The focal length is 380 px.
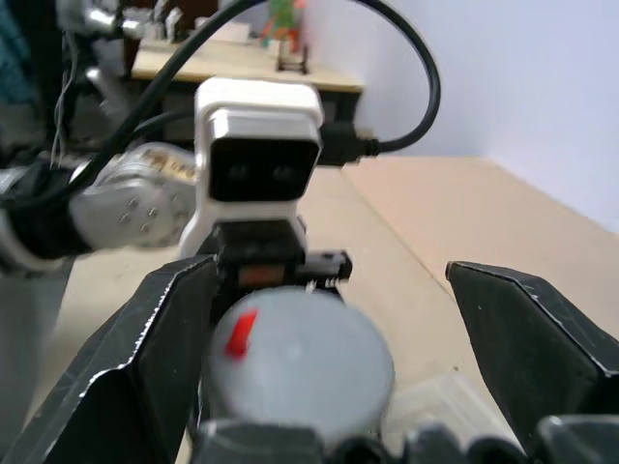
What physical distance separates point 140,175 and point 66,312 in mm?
205

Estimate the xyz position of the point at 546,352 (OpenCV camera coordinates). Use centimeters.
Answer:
(4.3, 2.1, 6.7)

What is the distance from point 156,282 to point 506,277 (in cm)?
7.1

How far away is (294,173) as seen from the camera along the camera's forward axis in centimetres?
15.0

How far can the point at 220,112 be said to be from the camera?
0.135 metres

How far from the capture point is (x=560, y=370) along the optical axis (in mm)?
64

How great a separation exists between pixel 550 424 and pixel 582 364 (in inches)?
0.59

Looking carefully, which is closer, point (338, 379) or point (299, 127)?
point (338, 379)

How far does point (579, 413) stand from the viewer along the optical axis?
0.199ft

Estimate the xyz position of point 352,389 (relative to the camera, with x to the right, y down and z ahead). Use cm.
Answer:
(1.2, 3.9, 9.3)

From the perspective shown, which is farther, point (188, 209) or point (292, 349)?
point (188, 209)

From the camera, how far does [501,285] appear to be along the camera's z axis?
3.17 inches

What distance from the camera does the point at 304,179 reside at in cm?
15.3

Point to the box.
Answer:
[436, 402]

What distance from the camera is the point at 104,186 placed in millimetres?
214

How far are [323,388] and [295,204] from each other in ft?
0.296

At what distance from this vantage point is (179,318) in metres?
0.073

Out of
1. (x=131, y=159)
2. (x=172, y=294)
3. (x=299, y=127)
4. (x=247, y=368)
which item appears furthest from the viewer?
(x=131, y=159)
